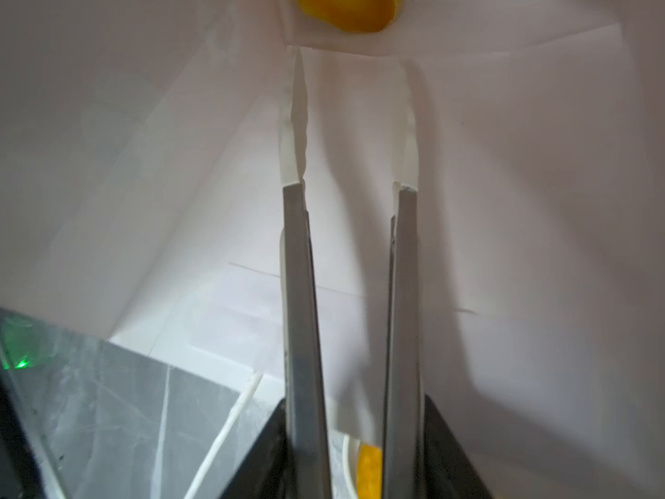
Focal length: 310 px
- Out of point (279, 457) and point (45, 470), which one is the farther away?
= point (45, 470)
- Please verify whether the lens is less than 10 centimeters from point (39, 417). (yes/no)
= No.
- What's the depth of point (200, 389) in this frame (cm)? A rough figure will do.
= 21
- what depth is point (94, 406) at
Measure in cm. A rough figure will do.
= 23
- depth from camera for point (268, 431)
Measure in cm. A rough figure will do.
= 8
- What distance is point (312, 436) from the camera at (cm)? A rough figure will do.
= 8
